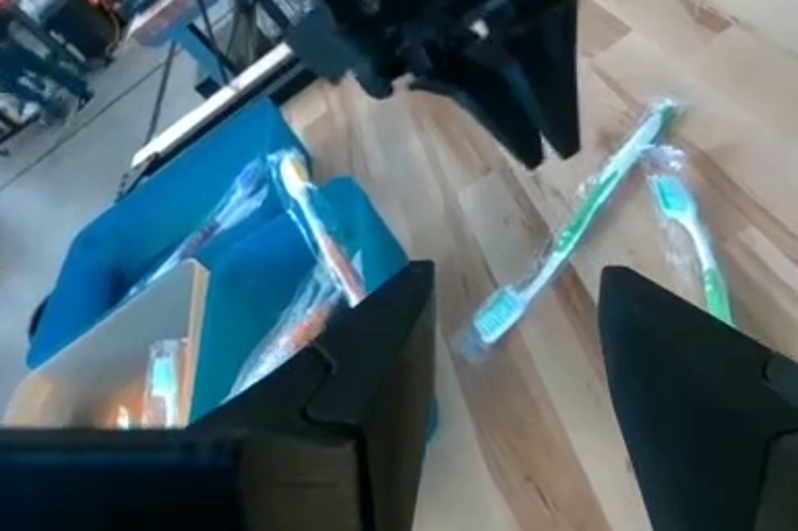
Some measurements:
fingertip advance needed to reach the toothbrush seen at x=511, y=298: 24.6 cm.
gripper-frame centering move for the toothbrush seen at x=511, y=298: 1.7 cm right, then 13.6 cm down.
